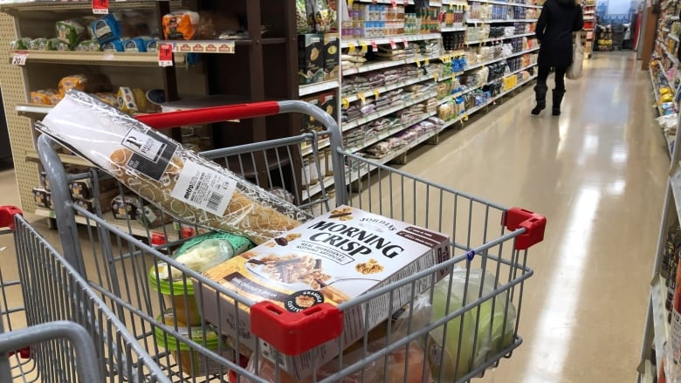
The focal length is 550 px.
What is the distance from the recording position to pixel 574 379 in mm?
2004

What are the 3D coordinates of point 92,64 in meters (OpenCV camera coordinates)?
(-1.60, -0.82, 3.56)

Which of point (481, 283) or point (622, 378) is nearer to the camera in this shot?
point (481, 283)

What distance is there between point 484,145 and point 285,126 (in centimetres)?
335

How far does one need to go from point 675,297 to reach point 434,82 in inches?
192

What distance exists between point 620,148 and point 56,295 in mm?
5724

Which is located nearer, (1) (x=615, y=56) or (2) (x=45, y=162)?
(2) (x=45, y=162)

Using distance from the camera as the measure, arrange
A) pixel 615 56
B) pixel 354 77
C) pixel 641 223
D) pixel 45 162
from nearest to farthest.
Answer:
1. pixel 45 162
2. pixel 641 223
3. pixel 354 77
4. pixel 615 56

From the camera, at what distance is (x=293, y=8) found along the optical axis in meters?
2.82

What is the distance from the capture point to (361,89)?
4.30 meters

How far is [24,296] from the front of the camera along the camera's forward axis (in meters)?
1.31

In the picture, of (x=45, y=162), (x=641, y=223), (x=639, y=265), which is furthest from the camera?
(x=641, y=223)

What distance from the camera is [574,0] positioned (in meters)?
7.23

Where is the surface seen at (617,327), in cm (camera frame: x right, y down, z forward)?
(117, 58, 233)

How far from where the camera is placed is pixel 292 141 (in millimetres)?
1463

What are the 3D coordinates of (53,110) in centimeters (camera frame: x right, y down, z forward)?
(-55, -16, 106)

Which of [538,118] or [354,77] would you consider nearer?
[354,77]

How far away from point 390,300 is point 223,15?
91.0 inches

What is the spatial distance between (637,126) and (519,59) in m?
3.75

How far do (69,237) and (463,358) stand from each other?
0.81m

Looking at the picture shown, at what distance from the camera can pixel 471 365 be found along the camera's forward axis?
3.58ft

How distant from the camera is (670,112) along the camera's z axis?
5.52 metres

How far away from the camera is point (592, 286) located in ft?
8.80
